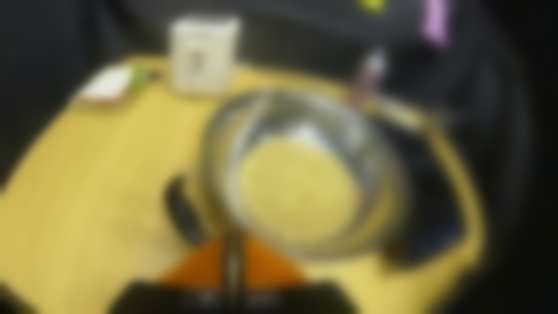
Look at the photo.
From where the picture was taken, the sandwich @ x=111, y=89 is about 0.25 m away.
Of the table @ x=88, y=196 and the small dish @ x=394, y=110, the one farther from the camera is the small dish.
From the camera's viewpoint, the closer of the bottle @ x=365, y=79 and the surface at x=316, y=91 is the bottle @ x=365, y=79.
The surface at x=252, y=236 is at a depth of 0.14 m.
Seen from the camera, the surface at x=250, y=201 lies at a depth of 0.23 m.
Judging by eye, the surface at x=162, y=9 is 0.37 m from the camera.
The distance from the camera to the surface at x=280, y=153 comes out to 0.29 m.
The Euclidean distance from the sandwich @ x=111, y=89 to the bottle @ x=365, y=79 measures 0.54 m.
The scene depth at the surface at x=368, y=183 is 0.28 m.
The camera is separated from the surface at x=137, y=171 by 0.21 m.
